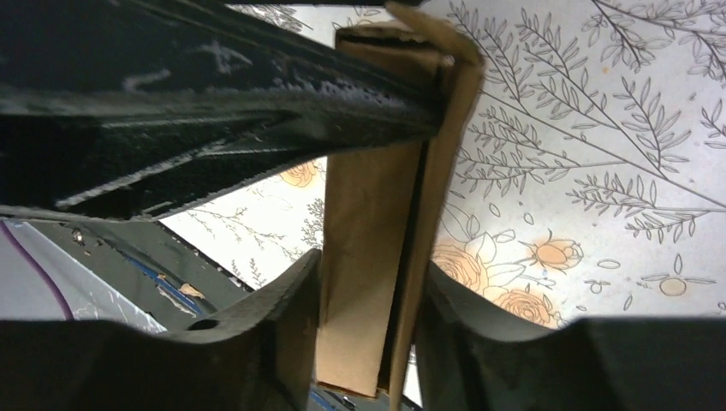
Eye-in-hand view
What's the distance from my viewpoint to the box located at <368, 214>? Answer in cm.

10.7 centimetres

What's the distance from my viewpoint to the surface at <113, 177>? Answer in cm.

7.3 centimetres

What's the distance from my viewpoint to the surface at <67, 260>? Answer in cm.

38.1 centimetres

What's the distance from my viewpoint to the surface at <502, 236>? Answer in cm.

18.0 centimetres

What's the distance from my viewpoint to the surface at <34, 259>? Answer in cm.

41.1 centimetres

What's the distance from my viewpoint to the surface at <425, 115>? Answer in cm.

8.1 centimetres

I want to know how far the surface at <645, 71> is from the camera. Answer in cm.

13.2 centimetres

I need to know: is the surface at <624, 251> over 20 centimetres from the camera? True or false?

false

